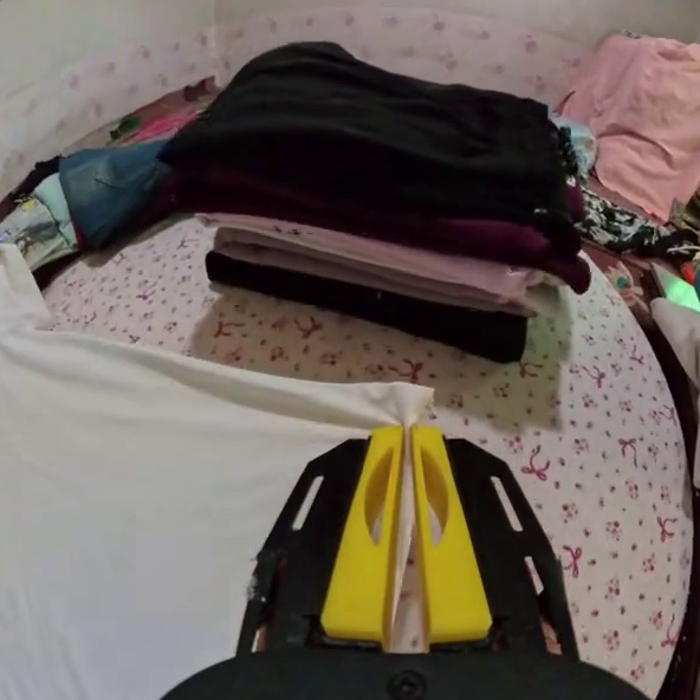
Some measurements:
ok so the surface at (686, 400) and the surface at (169, 238), which one is further away from the camera in this shot
=> surface at (169, 238)
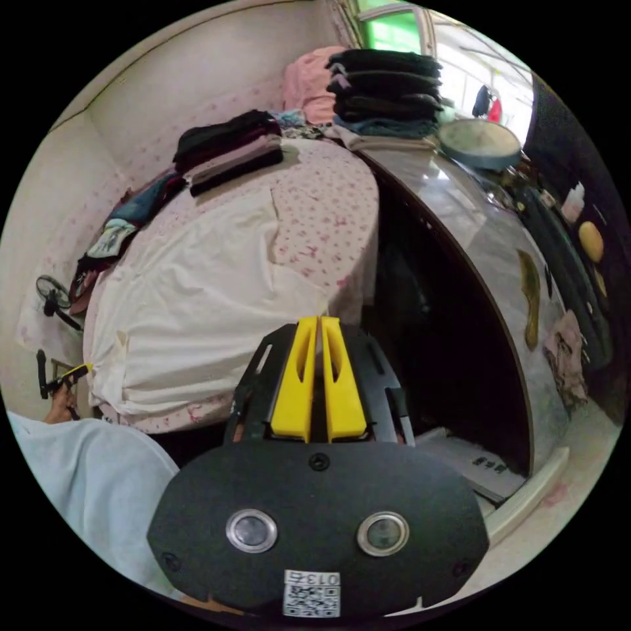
ok so the surface at (418, 287) and the surface at (238, 286), which one is further away from the camera in this shot
=> surface at (418, 287)
